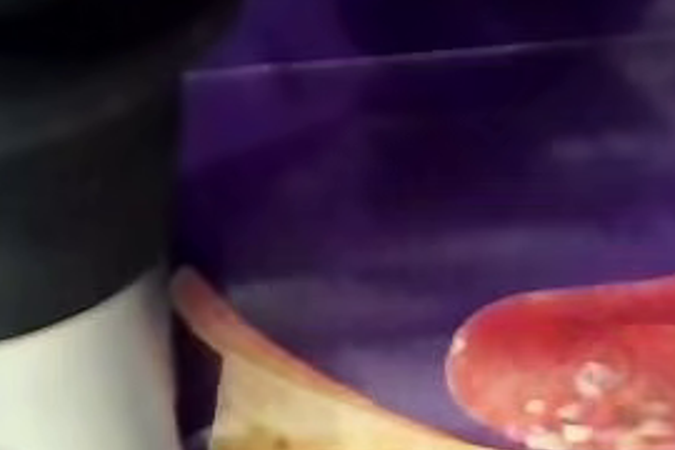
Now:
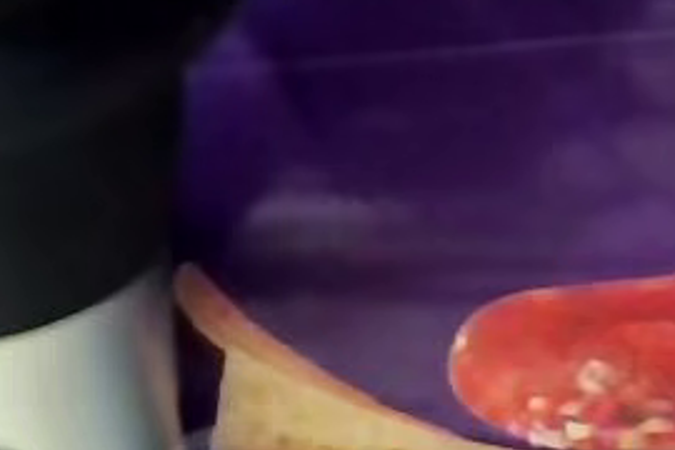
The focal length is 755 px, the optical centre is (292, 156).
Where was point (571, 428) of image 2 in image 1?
moved
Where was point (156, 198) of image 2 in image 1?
on the gripper
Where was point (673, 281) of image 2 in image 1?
moved
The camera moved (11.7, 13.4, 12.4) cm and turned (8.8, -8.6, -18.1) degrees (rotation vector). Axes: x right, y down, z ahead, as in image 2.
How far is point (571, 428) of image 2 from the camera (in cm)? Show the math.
In image 1: it moved, so can't triangulate
Depth ≈ 8.5 cm
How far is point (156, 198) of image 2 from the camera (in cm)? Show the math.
In image 1: it moves with the camera, so can't triangulate
Depth ≈ 6.4 cm
